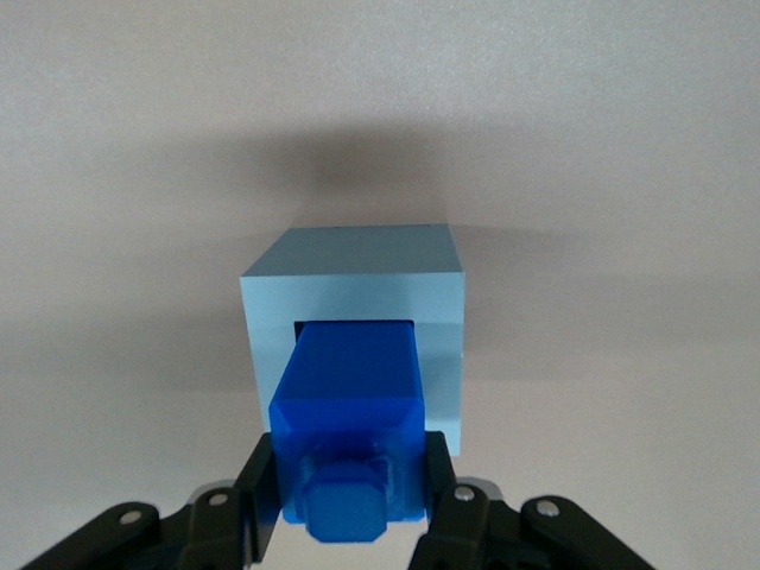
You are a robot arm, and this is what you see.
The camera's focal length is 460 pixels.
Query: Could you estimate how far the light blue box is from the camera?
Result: 18.1 cm.
